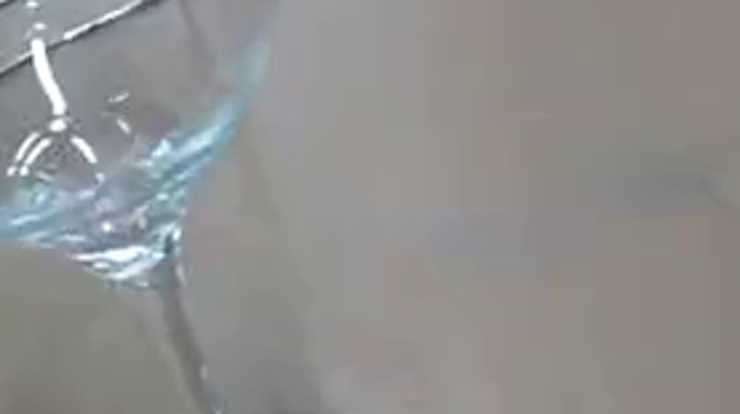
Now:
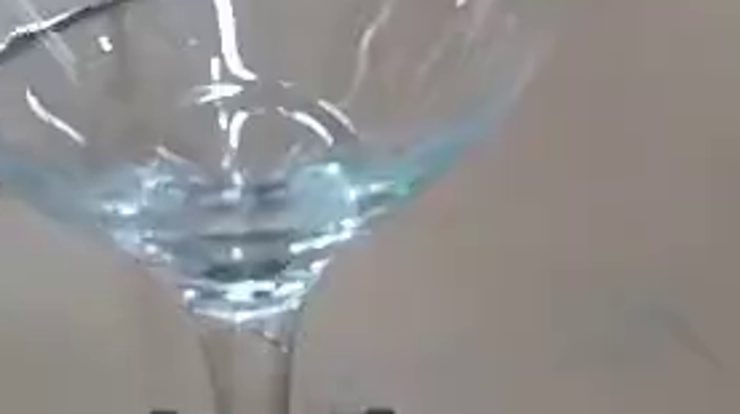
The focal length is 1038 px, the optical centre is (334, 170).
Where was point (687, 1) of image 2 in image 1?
out of view
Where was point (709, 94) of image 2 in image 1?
out of view
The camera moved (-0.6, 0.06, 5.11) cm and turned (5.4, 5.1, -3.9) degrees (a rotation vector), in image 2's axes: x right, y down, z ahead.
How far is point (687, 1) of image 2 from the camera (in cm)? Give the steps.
In image 1: out of view, so can't triangulate
Depth by eye ~ 41.9 cm
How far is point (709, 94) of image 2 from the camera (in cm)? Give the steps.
In image 1: out of view, so can't triangulate
Depth by eye ~ 34.8 cm
